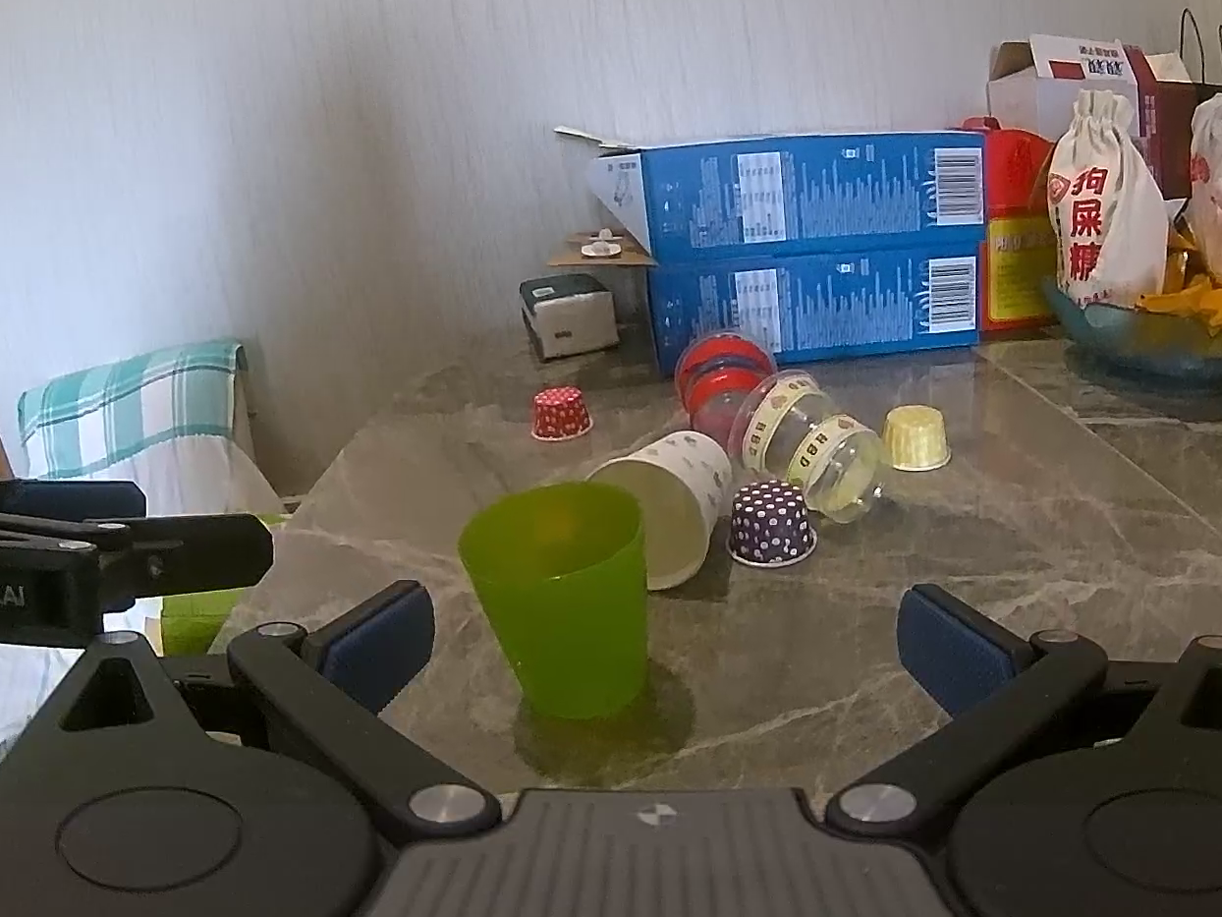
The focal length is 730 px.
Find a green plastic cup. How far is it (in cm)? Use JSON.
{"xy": [569, 586], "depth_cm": 25.2}
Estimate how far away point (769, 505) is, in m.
0.378
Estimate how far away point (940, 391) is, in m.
0.565
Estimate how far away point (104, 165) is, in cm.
77.0
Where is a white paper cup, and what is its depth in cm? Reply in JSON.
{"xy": [678, 475], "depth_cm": 35.1}
